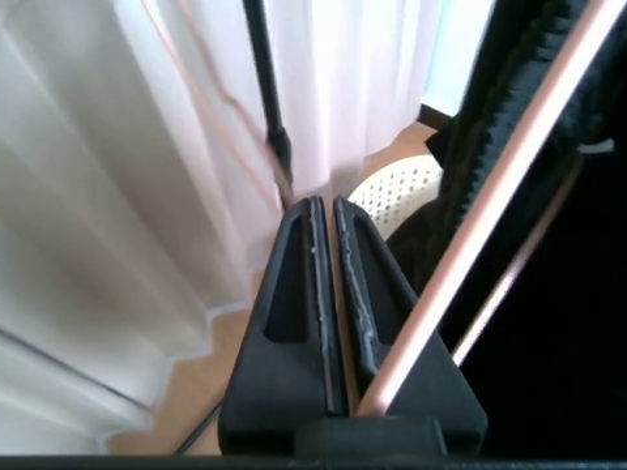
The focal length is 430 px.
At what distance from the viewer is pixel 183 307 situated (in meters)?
1.055

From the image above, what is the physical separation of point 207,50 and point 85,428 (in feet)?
3.090

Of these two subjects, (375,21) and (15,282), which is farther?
(375,21)

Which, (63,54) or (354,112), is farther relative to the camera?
(354,112)

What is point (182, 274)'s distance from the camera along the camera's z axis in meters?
1.068

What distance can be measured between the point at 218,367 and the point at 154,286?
43.0 centimetres

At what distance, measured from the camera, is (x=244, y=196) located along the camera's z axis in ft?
3.619

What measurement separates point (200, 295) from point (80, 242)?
519 millimetres

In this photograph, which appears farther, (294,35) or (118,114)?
(294,35)

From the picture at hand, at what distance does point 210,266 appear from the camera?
1.082 metres

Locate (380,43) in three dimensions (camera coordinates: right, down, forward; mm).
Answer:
(180, -516, 1155)

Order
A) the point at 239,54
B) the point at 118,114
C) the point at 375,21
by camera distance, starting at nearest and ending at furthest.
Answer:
the point at 118,114 < the point at 239,54 < the point at 375,21

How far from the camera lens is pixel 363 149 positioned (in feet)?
4.926

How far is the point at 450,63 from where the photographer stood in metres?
1.472

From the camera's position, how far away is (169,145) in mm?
730

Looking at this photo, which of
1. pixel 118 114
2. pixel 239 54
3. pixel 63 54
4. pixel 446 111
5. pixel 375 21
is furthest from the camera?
pixel 446 111

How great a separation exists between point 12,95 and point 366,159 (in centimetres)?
122.7

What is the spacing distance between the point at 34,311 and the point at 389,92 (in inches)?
45.53

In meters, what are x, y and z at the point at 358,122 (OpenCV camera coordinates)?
(0.140, -0.355, 1.347)

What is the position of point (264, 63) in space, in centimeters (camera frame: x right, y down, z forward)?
(-5.3, -18.4, 45.4)

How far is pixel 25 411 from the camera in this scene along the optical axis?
0.833 meters

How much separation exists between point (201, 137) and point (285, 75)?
0.234 meters

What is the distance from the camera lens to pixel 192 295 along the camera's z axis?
3.725 feet
